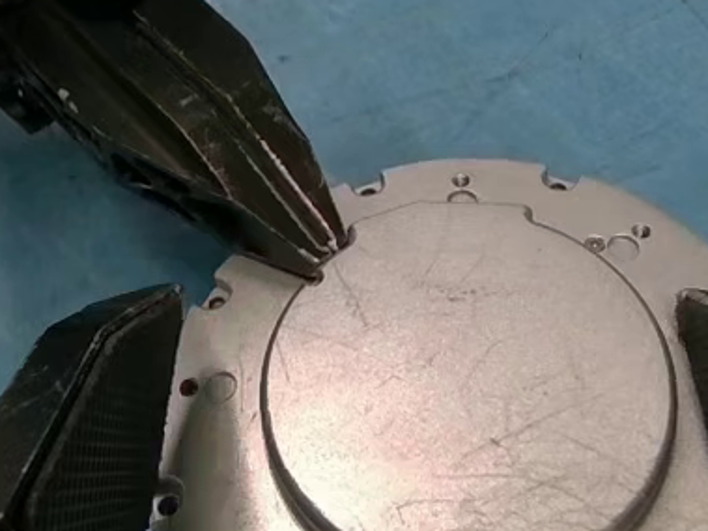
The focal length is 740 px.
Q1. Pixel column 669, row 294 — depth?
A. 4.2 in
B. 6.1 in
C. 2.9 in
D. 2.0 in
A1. A

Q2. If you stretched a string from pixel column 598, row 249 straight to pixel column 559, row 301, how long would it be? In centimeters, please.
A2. 1.5 cm

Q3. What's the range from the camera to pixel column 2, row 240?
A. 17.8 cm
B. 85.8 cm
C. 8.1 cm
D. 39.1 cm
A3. A

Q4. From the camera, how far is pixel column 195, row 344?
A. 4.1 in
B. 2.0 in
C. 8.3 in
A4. A

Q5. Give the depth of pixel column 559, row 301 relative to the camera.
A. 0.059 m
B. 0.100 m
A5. B

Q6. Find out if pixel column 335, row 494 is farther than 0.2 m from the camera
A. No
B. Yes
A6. A

